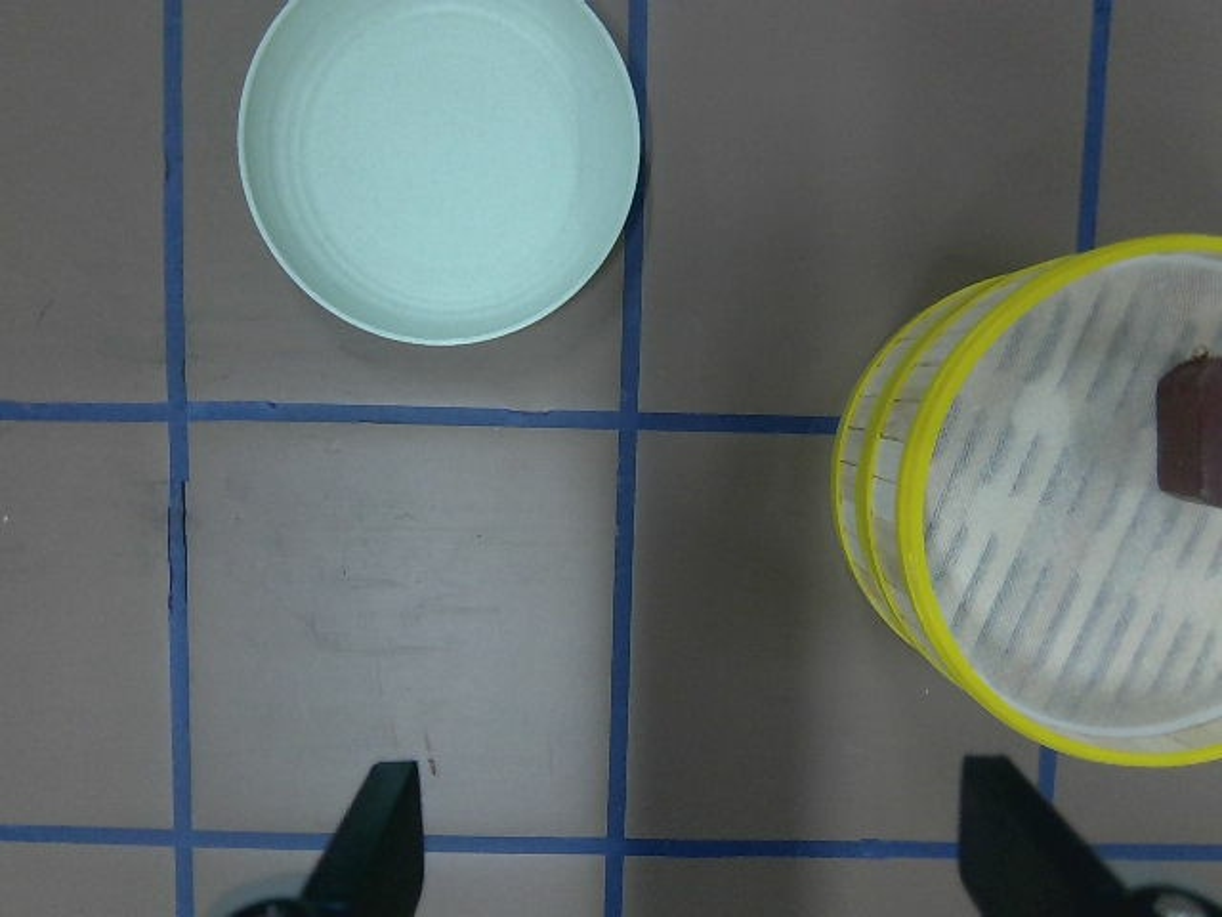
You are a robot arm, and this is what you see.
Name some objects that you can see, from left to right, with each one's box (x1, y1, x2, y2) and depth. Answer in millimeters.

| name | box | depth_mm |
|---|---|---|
| light green plate | [239, 0, 640, 344] | 463 |
| yellow rimmed mesh basket | [832, 235, 1222, 766] | 396 |

